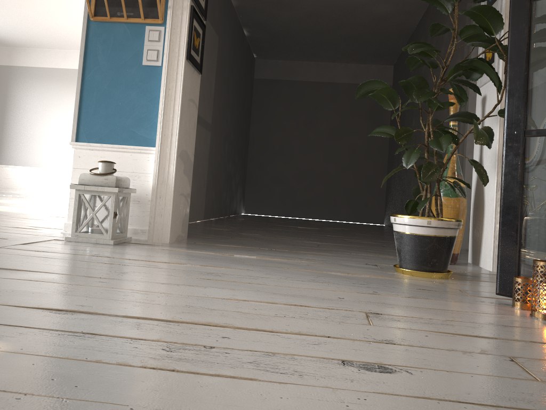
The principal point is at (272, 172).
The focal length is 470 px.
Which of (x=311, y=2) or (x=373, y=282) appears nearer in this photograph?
(x=373, y=282)

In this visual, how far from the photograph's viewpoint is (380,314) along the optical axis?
1451mm

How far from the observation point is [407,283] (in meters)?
2.11

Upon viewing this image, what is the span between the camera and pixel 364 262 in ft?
8.87

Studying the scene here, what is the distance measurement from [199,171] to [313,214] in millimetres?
3919

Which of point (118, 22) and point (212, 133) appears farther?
point (212, 133)

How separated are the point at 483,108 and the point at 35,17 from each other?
7360 millimetres

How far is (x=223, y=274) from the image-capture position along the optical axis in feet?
6.45

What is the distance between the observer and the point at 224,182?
6.88m

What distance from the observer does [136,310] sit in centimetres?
126

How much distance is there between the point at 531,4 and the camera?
1899 mm

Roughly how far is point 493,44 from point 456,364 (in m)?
1.94

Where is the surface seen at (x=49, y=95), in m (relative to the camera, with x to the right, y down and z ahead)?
(-4.49, -1.55, 9.48)

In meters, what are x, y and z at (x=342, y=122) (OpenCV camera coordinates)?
(1.31, -0.95, 8.93)

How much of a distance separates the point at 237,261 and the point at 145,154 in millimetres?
1066

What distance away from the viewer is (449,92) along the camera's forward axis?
2.32 metres

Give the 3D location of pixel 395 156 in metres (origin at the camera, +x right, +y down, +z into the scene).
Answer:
(2.06, -0.27, 7.92)

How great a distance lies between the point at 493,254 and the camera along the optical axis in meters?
2.78

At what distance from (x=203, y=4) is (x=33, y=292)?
2.48m

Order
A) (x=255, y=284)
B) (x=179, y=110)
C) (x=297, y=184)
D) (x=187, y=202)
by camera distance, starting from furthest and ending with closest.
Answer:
(x=297, y=184)
(x=187, y=202)
(x=179, y=110)
(x=255, y=284)

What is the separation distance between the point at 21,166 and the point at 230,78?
17.2 feet

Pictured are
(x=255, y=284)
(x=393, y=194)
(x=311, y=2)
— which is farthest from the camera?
(x=393, y=194)

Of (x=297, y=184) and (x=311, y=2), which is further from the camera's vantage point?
(x=297, y=184)
